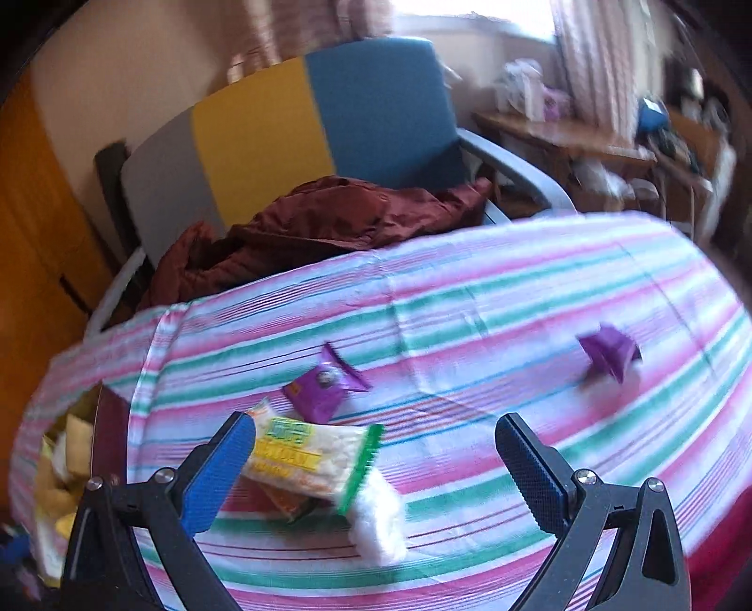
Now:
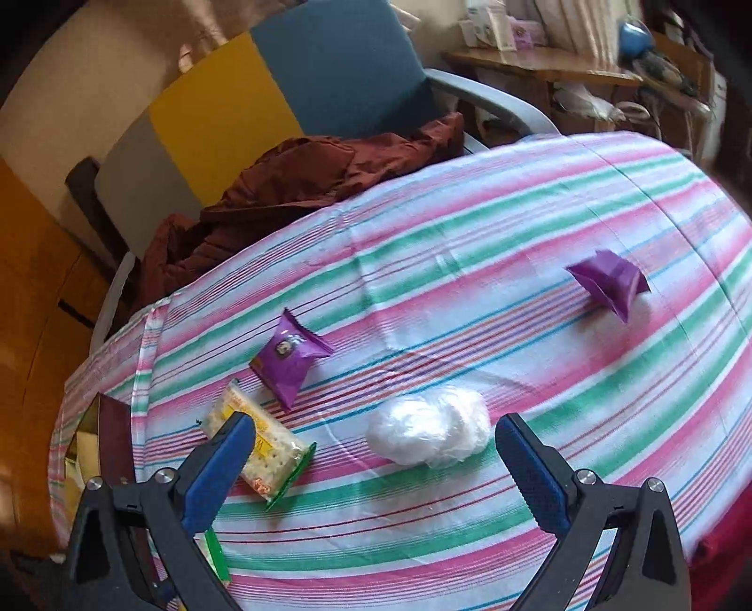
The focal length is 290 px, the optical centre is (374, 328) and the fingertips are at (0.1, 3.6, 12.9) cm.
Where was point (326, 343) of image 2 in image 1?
[364, 379]
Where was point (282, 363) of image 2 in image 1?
[322, 391]
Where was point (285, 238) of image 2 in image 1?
[321, 273]
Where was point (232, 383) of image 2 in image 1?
[264, 403]
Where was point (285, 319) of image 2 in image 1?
[326, 352]
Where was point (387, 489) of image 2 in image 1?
[411, 514]
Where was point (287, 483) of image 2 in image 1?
[316, 504]
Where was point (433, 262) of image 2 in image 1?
[462, 320]
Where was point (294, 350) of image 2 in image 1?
[336, 381]
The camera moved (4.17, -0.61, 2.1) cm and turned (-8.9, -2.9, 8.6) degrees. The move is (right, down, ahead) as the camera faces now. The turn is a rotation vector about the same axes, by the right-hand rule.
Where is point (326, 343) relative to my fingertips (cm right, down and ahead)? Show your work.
Match in image 1: (364, 379)
Lens distortion: small
Corrected for the turn = (364, 379) rotated by (8.9, 2.9, -8.6) degrees = (383, 333)
Parallax in x = 383 − 326 = 57 px
Pixels from centre = 383 − 374 = 9 px
Depth = (focal length × move right − pixels from centre × move ahead) ÷ parallax = (290 × 4.17 − 9 × 2.1) ÷ 57 = (1209.3 − 18.9) ÷ 57 = 1190.4 ÷ 57 = 20.9 cm
Right of the camera = (x − centre x) × depth ÷ focal length = (326 − 374) × 20.9 ÷ 290 = -3.5 cm
Down from the camera = (y − centre y) × depth ÷ focal length = (343 − 328) × 20.9 ÷ 290 = 1.1 cm
Offset = (right, down, depth) − fingertips = (-3.5, 1.1, 20.9) − (0.1, 3.6, 12.9) = (-3.6, -2.5, 8.0) cm
If I closed now, would that point be between the fingertips? no
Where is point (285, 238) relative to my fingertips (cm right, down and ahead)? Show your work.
Match in image 1: (321, 273)
Lens distortion: too large to triangulate
Depth by eye ≈ 31.2 cm
Right of the camera ≈ -10.3 cm
Down from the camera ≈ -10.5 cm
Offset = (right, down, depth) − fingertips = (-10.3, -10.5, 31.2) − (0.1, 3.6, 12.9) = (-10.4, -14.1, 18.3) cm
If I closed now, would that point be between the fingertips? no
